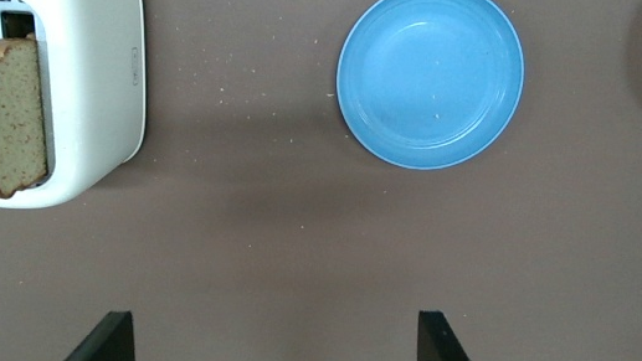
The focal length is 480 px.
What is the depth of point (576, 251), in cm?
58.5
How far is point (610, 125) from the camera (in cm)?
54.3
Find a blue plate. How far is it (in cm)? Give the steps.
Position in the image: (429, 76)
Edge pixels: (335, 76), (524, 76)
Size in the image = 524 - 335 = 189 px
Physical size ≈ 20.1 cm
Depth = focal length · physical size / size in the image = 480 · 20.1 / 189 = 51.0 cm
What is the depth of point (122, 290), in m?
0.594
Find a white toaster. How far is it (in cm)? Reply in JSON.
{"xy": [87, 47], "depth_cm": 37.7}
